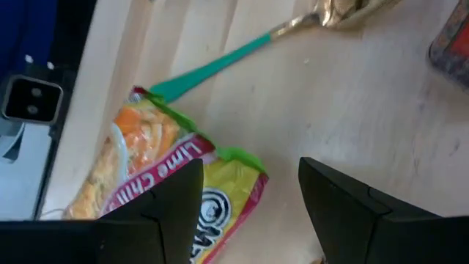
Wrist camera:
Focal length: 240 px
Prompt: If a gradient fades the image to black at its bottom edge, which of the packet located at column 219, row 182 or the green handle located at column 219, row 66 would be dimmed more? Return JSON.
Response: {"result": "the packet"}

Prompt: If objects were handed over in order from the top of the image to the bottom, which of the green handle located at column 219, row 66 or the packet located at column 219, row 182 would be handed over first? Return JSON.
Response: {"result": "the green handle"}

